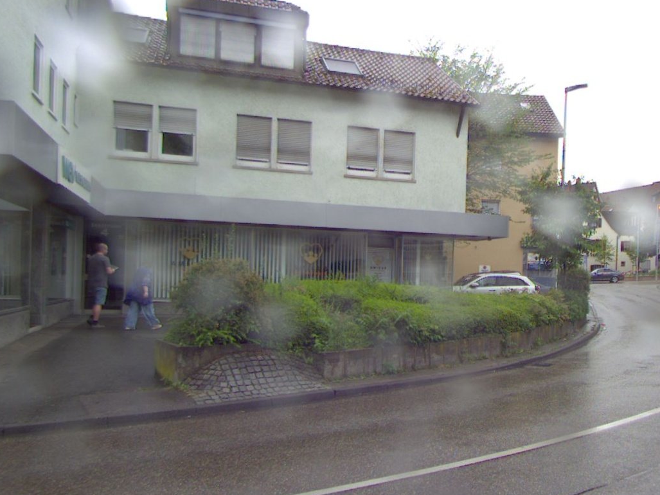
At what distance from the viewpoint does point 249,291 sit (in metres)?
9.55

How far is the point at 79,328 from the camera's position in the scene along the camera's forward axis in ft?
46.2

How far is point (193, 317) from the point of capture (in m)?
9.32

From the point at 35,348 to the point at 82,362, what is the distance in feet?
4.43

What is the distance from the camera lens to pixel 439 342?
11485 mm

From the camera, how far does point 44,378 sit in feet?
30.0

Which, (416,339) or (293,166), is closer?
(416,339)

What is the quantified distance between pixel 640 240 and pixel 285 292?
6742cm

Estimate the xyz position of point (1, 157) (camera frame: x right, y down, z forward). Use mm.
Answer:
(-4335, -1131, 9150)

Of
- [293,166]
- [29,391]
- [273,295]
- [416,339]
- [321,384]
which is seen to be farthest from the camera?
[293,166]

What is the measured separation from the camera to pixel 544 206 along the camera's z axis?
705 inches

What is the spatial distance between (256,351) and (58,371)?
9.08 feet

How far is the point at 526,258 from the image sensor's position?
107 feet

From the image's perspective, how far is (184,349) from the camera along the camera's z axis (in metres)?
9.01

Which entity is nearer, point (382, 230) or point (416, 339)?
point (416, 339)

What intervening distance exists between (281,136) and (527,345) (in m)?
9.66

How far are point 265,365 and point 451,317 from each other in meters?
4.17

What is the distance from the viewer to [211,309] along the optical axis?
30.6ft

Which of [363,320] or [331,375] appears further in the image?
[363,320]

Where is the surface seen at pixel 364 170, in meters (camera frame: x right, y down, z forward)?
(1.11, -2.27, 19.72)

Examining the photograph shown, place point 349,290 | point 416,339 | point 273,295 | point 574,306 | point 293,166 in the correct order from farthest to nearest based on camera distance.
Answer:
point 293,166
point 574,306
point 349,290
point 416,339
point 273,295

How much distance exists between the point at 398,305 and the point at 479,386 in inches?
101

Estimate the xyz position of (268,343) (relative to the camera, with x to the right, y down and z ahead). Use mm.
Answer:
(-892, 1390, 9602)
